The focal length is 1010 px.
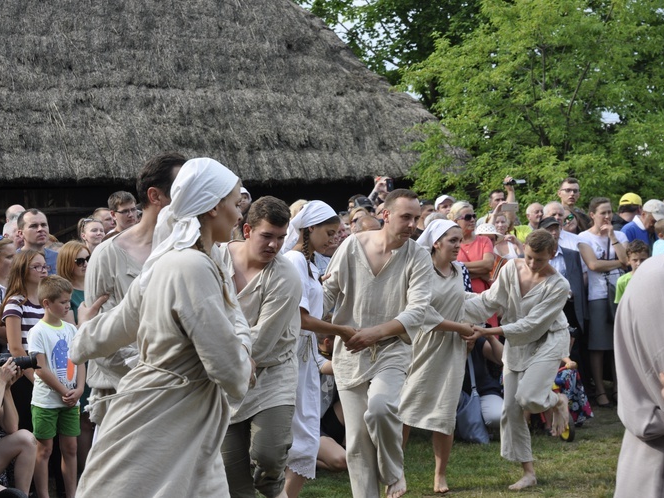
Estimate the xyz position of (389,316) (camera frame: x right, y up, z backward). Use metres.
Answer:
(0.41, -0.48, -7.20)

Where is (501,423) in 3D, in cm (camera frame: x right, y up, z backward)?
(141, -145, -846)

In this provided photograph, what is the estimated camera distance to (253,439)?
5765 millimetres

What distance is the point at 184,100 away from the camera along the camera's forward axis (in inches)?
700

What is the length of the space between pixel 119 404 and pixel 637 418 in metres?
1.99

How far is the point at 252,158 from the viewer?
17.5m

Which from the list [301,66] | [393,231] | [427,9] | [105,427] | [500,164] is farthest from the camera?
[427,9]

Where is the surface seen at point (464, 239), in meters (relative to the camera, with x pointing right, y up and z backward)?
(1.44, 0.10, -11.05)

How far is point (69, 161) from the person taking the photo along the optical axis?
630 inches

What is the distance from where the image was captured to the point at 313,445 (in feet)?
21.7

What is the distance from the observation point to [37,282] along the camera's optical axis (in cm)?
783

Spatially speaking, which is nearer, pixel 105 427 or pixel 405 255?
pixel 105 427

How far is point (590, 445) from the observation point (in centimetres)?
983

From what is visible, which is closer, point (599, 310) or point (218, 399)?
point (218, 399)

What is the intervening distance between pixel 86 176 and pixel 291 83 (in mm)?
5007

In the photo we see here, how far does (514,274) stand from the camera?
8.86m

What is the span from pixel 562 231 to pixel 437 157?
4.61 metres

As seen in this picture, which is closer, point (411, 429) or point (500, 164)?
point (411, 429)

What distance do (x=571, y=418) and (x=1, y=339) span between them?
18.1ft

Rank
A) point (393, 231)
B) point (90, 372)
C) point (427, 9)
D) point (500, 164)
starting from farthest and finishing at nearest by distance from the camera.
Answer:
point (427, 9) > point (500, 164) > point (393, 231) > point (90, 372)

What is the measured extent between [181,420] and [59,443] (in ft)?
14.1

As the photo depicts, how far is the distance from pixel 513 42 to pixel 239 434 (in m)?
10.4

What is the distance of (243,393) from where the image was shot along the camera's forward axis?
13.1 ft
